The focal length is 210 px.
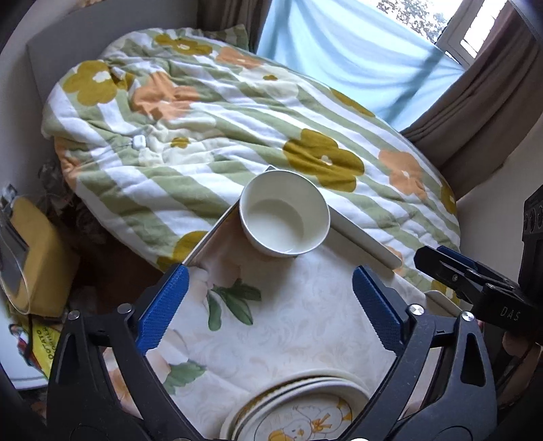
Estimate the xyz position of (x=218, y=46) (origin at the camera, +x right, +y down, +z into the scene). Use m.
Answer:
(-0.285, -0.865, 0.847)

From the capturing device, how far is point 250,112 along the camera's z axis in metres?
0.670

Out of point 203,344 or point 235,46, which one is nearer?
point 203,344

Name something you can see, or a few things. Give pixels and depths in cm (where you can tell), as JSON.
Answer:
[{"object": "yellow bag", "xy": [37, 251]}, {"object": "white bowl", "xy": [284, 216], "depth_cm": 29.5}, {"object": "cloth-covered table", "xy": [292, 326], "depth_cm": 22.6}]

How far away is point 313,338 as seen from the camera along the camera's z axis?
22.3cm

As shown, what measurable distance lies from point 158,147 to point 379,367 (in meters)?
0.717

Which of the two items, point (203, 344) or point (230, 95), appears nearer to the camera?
point (203, 344)

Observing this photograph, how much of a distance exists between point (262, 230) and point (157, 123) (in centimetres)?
54.2

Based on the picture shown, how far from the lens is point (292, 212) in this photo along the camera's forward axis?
298 millimetres

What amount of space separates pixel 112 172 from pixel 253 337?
51.7cm

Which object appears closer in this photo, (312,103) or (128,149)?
(128,149)

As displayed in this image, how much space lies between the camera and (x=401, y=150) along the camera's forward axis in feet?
2.701

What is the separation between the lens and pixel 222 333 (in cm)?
20.1

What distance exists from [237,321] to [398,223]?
2.127 feet

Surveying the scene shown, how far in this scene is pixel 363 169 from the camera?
699 millimetres

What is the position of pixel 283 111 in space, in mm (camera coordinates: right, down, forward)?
(43, -374, 741)

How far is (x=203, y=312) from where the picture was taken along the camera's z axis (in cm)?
20.7

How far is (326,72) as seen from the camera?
101.6 cm
